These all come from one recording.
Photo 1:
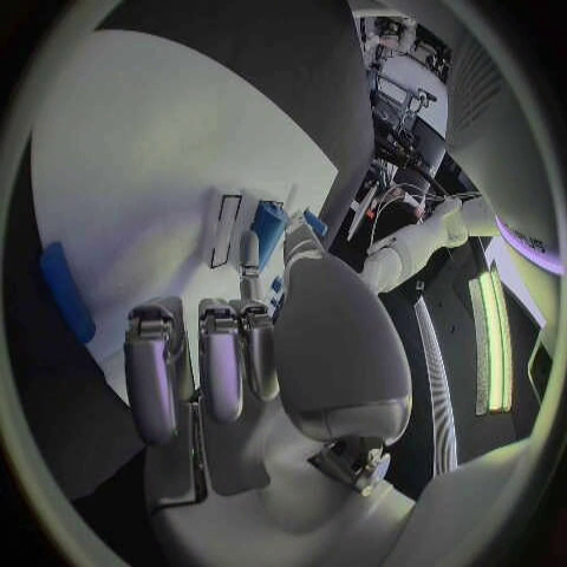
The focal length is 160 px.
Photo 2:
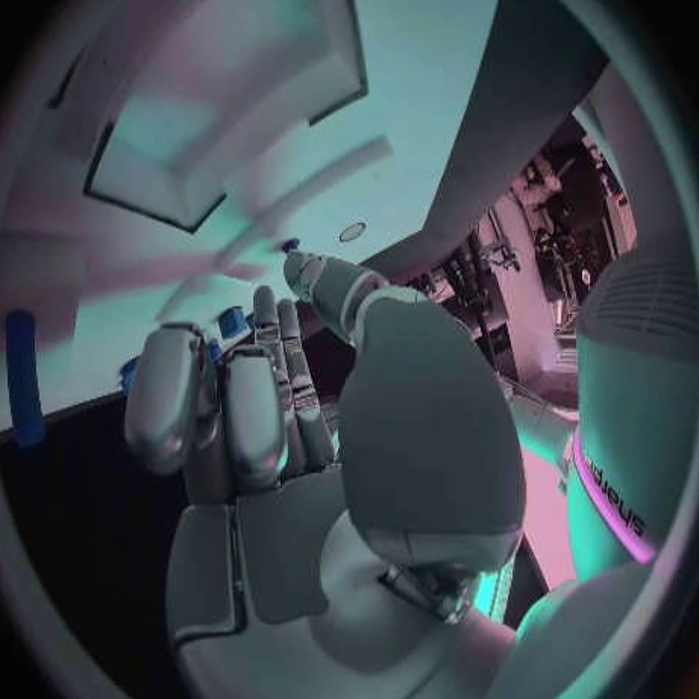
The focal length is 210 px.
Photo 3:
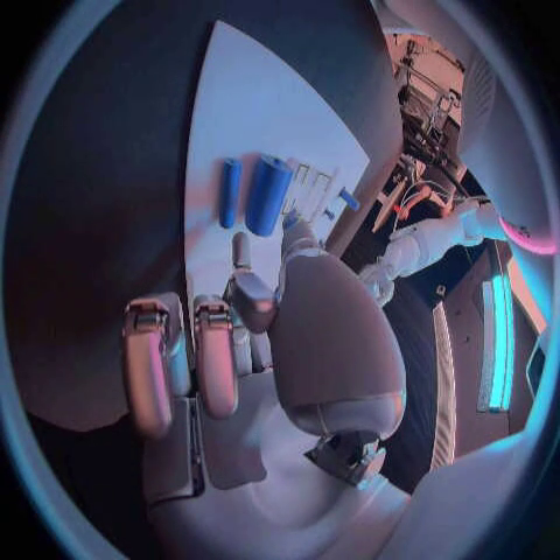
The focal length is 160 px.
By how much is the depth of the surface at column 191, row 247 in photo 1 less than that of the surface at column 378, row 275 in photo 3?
278 mm
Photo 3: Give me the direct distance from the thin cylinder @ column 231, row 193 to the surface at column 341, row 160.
198 mm
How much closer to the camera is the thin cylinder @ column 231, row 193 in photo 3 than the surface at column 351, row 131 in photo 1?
110 mm
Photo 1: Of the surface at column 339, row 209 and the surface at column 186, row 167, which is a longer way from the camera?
the surface at column 339, row 209
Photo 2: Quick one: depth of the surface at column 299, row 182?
83 mm
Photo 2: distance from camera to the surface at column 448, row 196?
168 mm
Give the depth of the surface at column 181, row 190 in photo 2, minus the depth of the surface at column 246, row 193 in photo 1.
-91 mm
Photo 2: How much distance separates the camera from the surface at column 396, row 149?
88 mm
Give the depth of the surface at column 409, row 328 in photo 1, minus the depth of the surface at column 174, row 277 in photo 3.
1621 mm
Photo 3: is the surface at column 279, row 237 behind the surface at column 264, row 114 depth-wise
yes
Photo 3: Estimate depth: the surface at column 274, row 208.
137 mm
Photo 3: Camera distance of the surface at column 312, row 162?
177 mm
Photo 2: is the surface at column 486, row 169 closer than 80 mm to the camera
no
